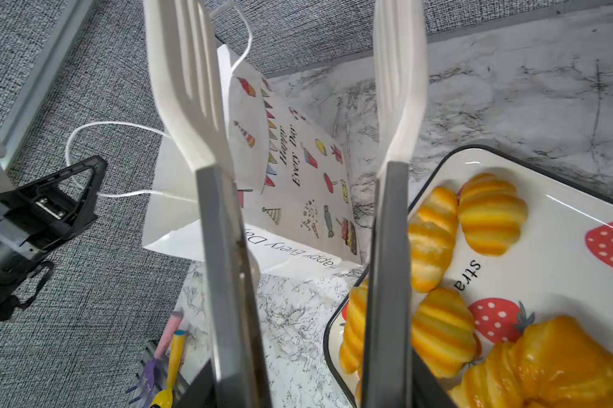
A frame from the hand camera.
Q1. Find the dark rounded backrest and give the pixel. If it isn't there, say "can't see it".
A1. can't see it

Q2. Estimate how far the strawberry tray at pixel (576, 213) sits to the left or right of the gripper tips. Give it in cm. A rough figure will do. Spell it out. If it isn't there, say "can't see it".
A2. Right: twenty-eight centimetres

